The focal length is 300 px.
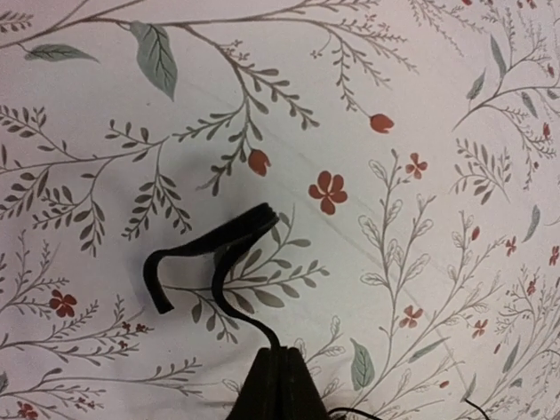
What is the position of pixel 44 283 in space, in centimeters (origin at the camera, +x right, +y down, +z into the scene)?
(-10.5, 3.3, 10.5)

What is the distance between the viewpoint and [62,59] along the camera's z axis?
0.096m

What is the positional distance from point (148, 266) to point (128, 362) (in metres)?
0.050

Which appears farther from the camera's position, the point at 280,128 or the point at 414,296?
the point at 414,296

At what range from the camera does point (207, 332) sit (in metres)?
0.120

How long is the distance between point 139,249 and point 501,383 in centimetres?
26.7

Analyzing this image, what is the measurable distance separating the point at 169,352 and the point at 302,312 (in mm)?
62

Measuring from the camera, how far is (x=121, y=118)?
0.345 ft

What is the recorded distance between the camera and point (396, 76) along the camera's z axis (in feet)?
0.408

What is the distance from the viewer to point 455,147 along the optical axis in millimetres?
134

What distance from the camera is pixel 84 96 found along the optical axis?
10.1cm

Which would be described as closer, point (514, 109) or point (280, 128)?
point (280, 128)

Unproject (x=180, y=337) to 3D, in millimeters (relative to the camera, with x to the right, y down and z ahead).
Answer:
(-43, 55, 118)

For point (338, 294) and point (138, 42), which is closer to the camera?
point (138, 42)

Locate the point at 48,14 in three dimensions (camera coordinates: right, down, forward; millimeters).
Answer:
(-107, -90, 91)

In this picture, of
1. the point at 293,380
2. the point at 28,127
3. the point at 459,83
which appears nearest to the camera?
the point at 293,380

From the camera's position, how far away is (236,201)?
4.61 inches

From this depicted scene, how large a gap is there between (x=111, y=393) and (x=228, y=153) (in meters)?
0.130

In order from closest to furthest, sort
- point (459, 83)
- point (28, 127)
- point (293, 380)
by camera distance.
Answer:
point (293, 380) → point (28, 127) → point (459, 83)

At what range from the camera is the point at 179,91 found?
108 mm

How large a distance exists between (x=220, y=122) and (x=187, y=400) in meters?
0.129

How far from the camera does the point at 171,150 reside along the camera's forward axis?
0.362ft

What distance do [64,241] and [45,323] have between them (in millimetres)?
45
